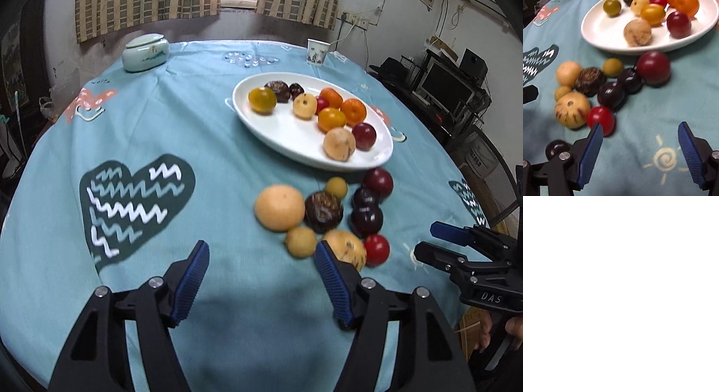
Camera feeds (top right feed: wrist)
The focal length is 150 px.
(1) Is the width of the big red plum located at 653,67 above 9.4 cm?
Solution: No.
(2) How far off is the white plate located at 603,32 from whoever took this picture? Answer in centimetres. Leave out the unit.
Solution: 27.3
